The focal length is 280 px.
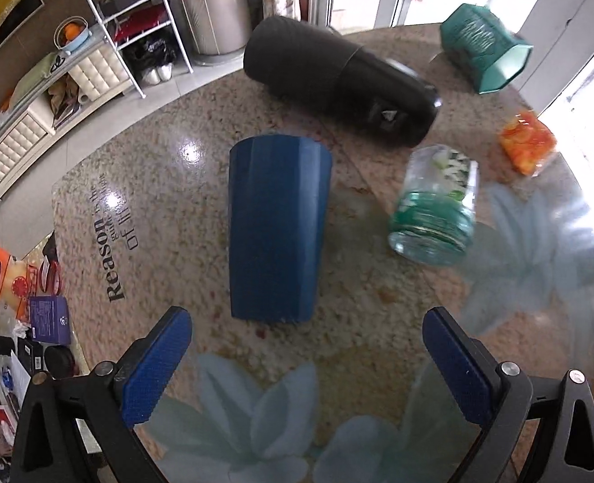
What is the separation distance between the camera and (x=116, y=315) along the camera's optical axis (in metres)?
0.21

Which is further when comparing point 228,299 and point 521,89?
point 521,89

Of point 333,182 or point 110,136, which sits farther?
point 110,136

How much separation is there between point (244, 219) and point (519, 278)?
265 millimetres

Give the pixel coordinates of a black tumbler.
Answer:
(340, 80)

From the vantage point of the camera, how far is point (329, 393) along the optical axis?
0.642ft

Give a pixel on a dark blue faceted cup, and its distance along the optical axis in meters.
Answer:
(278,227), 0.167 meters

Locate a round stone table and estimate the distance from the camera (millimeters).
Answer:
(173, 218), 233 millimeters

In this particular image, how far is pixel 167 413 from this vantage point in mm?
191

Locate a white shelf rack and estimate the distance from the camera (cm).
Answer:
[173,29], 94.7 cm

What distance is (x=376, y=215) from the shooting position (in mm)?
230

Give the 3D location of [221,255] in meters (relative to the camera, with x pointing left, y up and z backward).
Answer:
(0.063, -0.012, -0.224)

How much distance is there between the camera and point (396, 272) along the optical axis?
21.8 cm

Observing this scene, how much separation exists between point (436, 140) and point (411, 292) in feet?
0.52

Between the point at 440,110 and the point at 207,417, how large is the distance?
15.29 inches

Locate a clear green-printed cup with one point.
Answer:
[436, 208]

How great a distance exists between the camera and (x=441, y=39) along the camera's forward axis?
0.832 feet

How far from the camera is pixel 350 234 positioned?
8.91 inches

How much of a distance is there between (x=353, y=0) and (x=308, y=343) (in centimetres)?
176.2

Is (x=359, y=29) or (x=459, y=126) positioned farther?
(x=359, y=29)

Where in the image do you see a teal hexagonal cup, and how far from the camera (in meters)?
(485, 47), 0.203 meters

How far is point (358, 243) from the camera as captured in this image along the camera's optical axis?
0.22 metres

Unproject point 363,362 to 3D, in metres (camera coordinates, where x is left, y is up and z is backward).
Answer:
(-0.052, -0.097, -0.201)
